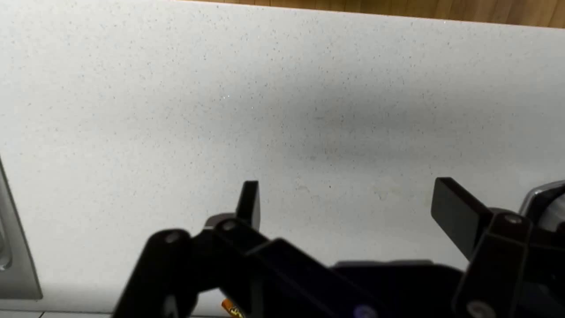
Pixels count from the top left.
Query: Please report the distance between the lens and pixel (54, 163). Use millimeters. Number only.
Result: 554
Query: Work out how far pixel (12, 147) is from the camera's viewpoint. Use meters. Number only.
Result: 0.541
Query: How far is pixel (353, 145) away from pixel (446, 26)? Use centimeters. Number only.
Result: 22.3
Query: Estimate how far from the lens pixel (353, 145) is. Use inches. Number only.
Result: 21.6
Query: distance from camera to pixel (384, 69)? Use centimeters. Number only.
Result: 49.6
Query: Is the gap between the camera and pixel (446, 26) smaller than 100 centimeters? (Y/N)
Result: Y
